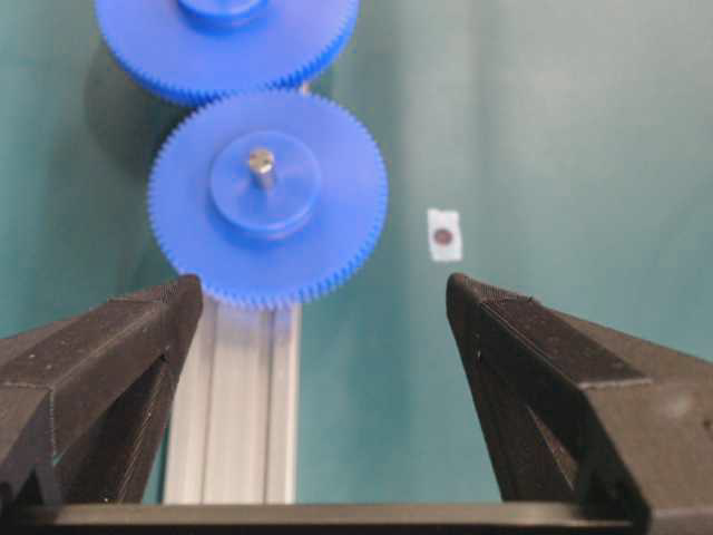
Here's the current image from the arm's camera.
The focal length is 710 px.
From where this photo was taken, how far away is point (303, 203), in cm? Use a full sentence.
In this image, the depth of point (303, 203) is roughly 35.0 cm.
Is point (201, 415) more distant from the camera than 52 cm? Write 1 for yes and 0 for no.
0
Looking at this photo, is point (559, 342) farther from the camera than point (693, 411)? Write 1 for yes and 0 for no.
1
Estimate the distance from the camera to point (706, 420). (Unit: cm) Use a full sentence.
The picture puts point (706, 420) at a depth of 9.2 cm.
